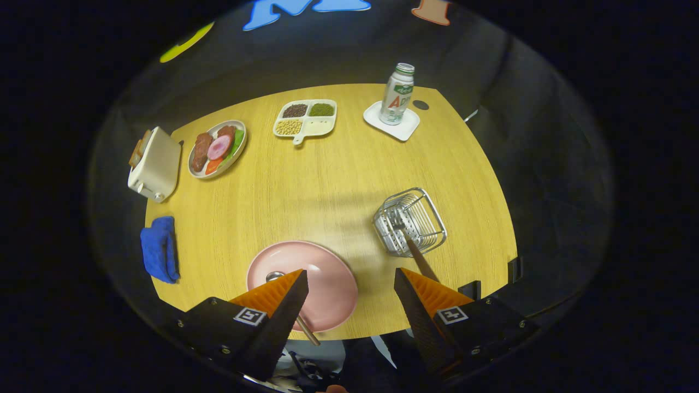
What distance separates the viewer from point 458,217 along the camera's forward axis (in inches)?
12.98

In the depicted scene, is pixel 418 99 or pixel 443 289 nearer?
pixel 443 289

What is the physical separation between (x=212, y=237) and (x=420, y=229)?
43.6 centimetres

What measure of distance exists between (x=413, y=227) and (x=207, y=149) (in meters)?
0.537

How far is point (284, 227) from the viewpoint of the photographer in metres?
0.313

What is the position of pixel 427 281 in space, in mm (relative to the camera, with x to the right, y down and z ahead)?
(54, 66, 113)

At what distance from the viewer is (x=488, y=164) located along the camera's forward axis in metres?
0.385

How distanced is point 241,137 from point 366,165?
315mm

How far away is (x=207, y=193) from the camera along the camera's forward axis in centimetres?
33.1

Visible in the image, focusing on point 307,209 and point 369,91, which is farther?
point 369,91

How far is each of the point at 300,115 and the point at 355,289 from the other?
1.502 feet

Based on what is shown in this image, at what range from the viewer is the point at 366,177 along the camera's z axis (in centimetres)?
35.1

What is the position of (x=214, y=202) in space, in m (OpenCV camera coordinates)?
(-0.323, -0.004, 0.324)

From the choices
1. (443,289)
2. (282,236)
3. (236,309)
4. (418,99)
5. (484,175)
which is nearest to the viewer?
(236,309)

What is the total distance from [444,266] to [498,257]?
16.7cm

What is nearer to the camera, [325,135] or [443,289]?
[443,289]

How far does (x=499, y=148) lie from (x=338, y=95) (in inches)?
25.56

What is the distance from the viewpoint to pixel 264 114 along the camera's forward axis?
1.359 ft

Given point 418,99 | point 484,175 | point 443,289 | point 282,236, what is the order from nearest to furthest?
point 443,289, point 282,236, point 484,175, point 418,99

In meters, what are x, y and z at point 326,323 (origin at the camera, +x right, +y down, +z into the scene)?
(-0.048, 0.239, 0.242)

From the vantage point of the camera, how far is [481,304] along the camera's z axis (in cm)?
6.3

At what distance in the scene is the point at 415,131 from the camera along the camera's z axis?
1.324 feet

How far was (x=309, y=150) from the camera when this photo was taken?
369 mm
